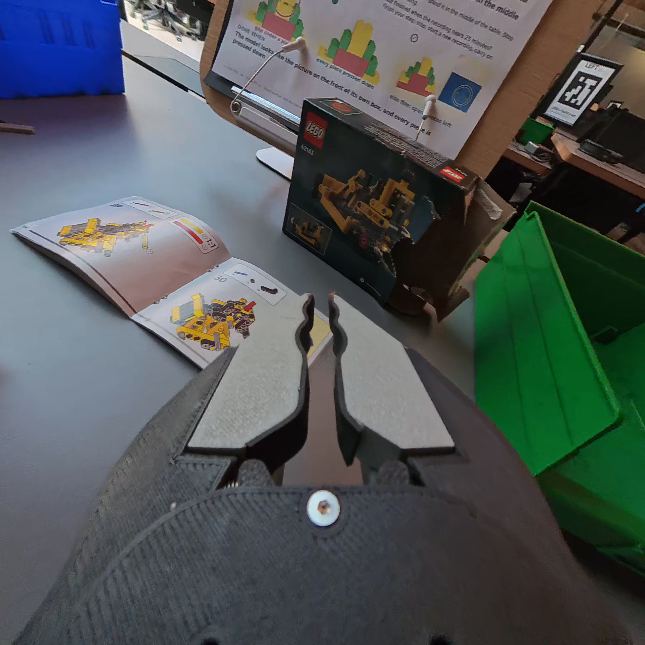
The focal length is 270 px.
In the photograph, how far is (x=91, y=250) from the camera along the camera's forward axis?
0.615 ft

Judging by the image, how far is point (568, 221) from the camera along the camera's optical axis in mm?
293

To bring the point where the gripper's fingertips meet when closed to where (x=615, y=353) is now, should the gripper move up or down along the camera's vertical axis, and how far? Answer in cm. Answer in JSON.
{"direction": "down", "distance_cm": 5.2}

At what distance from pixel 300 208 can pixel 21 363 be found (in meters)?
0.231

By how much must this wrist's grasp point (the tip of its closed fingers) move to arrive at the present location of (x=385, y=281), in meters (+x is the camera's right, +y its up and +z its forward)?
(0.059, 0.024, 0.098)

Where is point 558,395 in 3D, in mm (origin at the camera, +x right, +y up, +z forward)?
(128, -40, 146)

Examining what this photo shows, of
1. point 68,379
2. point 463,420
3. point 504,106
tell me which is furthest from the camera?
point 504,106

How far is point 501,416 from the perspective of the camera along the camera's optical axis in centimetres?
18.6

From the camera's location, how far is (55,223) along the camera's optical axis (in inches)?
8.06

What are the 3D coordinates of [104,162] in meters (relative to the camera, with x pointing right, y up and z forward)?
(-0.230, 0.169, 0.286)

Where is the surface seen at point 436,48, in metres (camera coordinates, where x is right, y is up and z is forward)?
(0.107, 0.258, 0.255)

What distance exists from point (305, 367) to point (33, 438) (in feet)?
0.487

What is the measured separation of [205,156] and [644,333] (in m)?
0.579

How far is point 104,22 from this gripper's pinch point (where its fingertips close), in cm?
47.3

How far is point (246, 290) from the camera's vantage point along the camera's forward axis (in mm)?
222

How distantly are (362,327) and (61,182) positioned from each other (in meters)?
0.319

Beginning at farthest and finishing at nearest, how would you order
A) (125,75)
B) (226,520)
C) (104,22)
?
(125,75) → (104,22) → (226,520)

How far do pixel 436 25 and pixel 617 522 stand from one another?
0.396m

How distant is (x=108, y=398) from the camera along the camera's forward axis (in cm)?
15.2

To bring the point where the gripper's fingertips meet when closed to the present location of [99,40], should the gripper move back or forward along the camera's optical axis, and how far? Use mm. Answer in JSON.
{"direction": "forward", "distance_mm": 183}

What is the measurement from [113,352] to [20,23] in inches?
15.22

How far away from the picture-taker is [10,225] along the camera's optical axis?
0.667 feet

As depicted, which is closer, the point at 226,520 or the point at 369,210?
the point at 226,520

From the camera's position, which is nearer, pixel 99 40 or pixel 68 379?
pixel 68 379

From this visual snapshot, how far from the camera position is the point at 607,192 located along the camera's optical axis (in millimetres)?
1458

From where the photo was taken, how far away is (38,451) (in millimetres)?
130
